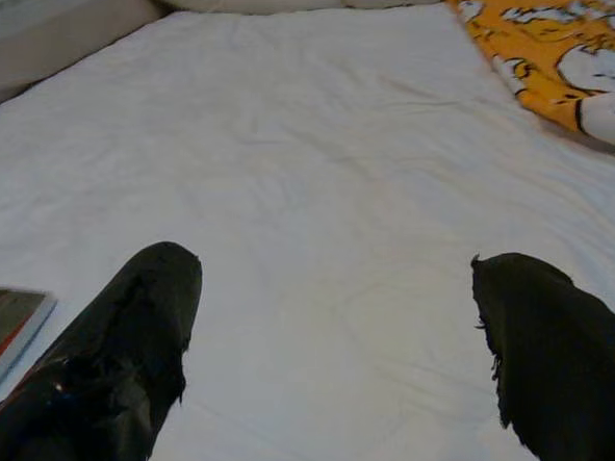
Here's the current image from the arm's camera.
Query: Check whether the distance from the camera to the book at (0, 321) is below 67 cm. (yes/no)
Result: yes
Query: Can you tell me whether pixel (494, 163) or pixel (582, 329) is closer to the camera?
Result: pixel (582, 329)
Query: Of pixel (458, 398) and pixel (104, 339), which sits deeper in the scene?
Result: pixel (458, 398)
